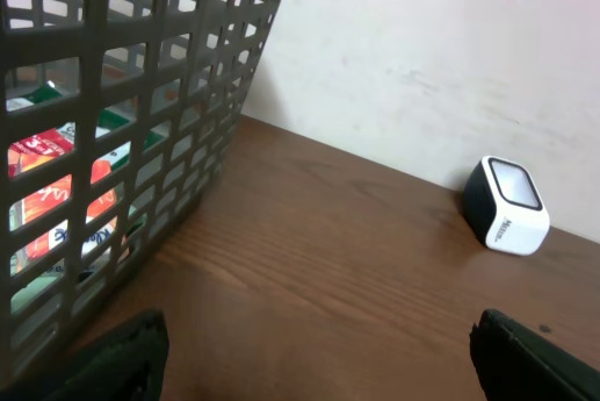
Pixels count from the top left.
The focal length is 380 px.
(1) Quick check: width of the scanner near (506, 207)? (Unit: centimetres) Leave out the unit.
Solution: 12.4
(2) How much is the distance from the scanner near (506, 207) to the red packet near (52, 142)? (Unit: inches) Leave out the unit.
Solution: 19.5
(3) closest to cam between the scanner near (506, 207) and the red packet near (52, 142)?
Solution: red packet
